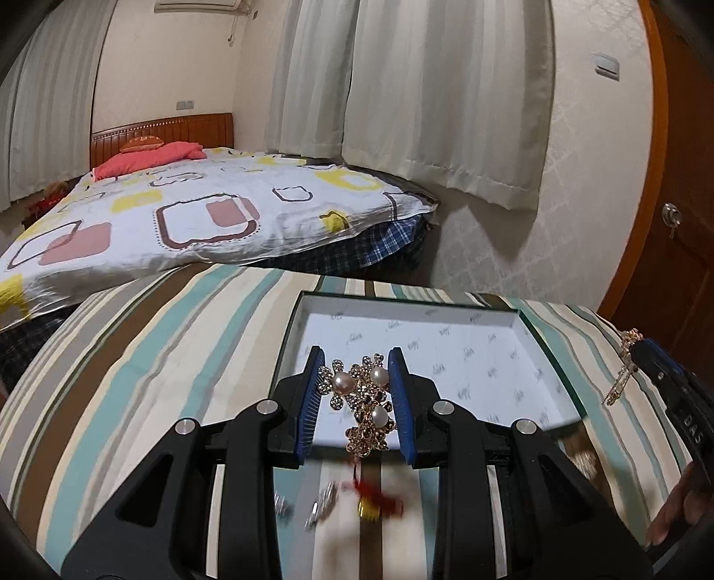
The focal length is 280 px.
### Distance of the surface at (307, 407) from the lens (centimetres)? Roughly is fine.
8 cm

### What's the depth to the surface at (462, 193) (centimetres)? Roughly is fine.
91 cm

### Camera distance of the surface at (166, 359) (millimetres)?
256 mm

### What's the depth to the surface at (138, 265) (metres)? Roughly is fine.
0.41 m

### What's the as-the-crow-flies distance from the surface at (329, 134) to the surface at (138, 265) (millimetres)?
1072 mm

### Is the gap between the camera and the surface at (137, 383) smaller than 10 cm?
nope

